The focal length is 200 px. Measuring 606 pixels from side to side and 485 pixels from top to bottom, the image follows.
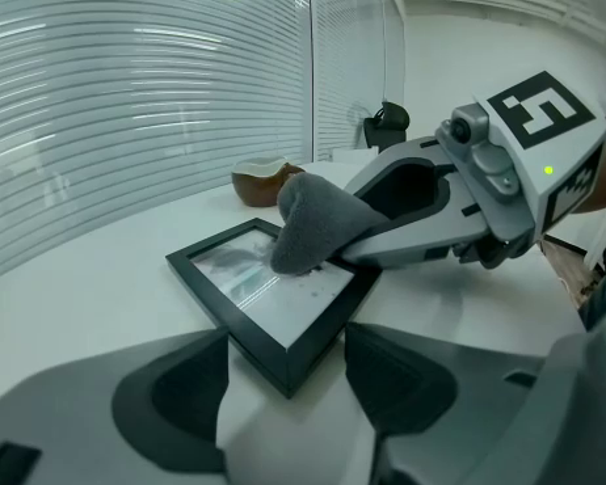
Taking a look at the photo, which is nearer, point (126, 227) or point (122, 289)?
point (122, 289)

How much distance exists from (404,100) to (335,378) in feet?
8.938

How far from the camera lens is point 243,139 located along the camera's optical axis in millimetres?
445

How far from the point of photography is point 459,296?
0.149 meters

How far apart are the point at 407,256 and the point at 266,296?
4.02 inches

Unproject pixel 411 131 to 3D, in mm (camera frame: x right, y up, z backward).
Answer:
(1306, 1275, -2004)

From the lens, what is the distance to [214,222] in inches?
10.00

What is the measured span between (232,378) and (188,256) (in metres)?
0.111

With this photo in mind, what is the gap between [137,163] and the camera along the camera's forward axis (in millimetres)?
268

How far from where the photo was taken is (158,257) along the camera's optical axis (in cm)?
18.1

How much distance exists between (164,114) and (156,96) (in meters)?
0.038

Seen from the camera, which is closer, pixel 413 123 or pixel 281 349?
pixel 281 349

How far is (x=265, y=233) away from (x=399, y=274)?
0.139m

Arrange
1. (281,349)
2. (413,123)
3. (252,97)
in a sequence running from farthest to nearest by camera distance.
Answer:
(413,123) > (252,97) > (281,349)

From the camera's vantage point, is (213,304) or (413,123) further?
(413,123)

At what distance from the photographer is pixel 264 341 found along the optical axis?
0.101 m

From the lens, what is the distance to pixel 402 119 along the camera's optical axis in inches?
41.33

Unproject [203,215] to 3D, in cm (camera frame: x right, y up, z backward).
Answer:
(-14.9, 4.0, -27.3)

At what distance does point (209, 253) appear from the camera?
17.2 centimetres

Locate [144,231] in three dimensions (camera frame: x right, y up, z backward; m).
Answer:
(-0.219, 0.013, -0.225)

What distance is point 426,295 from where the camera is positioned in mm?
153

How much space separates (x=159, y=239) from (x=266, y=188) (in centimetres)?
16.0

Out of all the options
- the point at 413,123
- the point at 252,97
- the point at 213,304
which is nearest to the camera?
the point at 213,304
